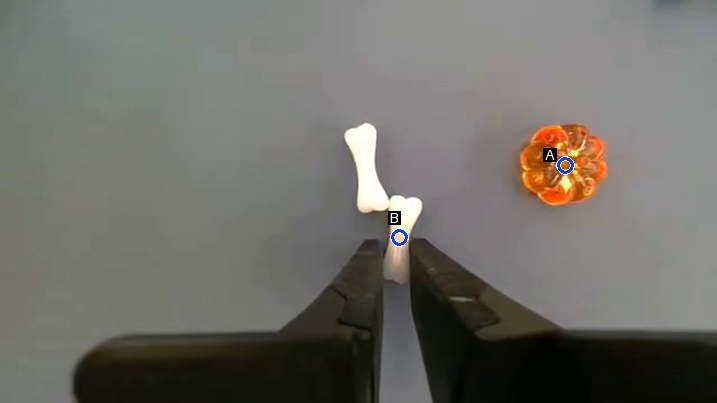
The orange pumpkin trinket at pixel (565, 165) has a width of 0.9 inches.
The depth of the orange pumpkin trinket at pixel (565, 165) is 4.0 inches.
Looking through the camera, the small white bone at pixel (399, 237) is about 4.1 inches away.
